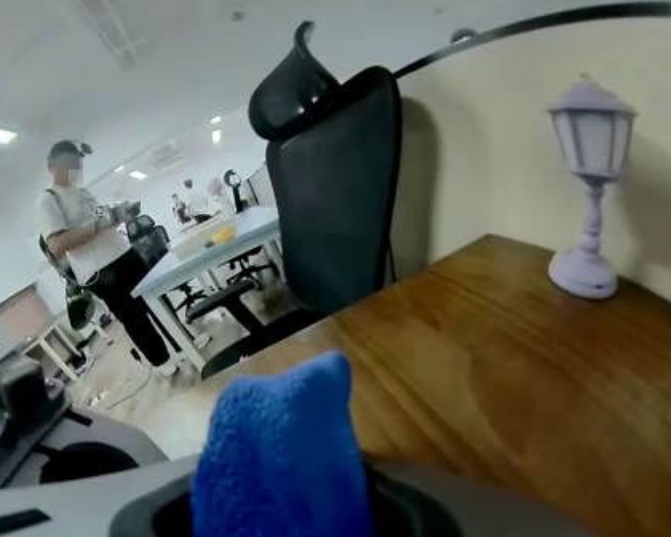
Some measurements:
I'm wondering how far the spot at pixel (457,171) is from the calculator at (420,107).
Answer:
Not visible
So is the spot at pixel (222,141) further from the camera than 200 cm, would you say? Answer yes or no.
Answer:
Yes
